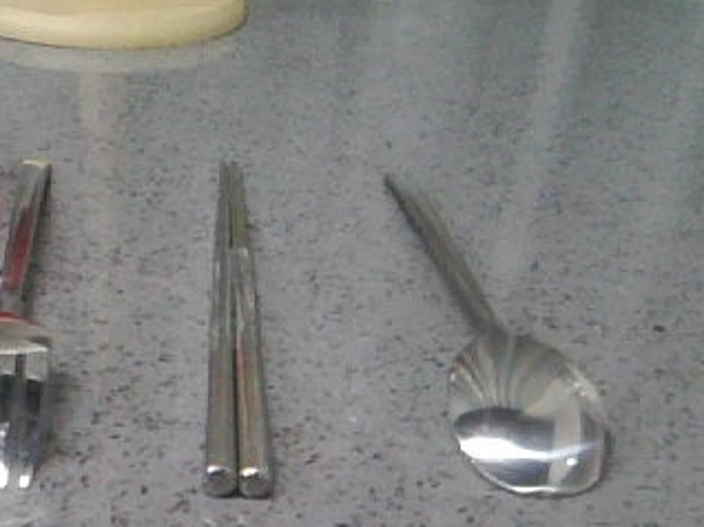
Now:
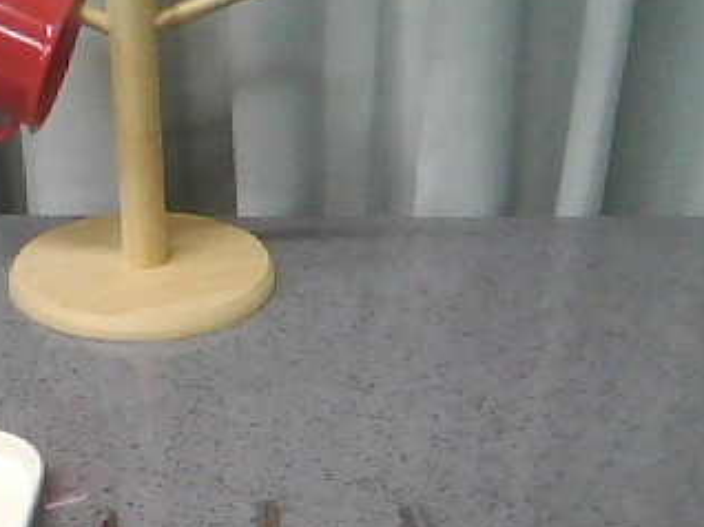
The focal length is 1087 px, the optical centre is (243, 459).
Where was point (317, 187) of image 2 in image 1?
out of view
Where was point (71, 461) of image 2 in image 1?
[2, 126]
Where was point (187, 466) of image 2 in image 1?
[137, 137]
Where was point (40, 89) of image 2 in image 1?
out of view
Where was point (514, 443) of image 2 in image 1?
[513, 140]
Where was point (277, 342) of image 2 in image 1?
[246, 57]
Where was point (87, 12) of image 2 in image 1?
out of view
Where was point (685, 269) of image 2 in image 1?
[694, 33]
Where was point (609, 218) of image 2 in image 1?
out of view
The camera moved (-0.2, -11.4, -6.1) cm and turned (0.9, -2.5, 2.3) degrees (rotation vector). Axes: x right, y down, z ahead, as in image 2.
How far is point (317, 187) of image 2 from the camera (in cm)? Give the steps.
In image 1: out of view, so can't triangulate
Estimated depth ≈ 69.7 cm
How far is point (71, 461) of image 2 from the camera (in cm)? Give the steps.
In image 1: (2, 126)
Lens distortion: small
Corrected for the turn = (2, 126) rotated by (-0.9, 2.5, -2.3) degrees = (40, 156)
Disparity in y = 156 - 461 = -305 px
Pixels from centre = 156 - 459 = -303 px
Depth = (focal length · move down - pixels from centre · move ahead) / disparity = (1087 · (-11.4) - (-303) · (-6.1)) / (-305) = (-12391.8 - 1848.3) / (-305) = -14240.1 / (-305) = 46.7 cm
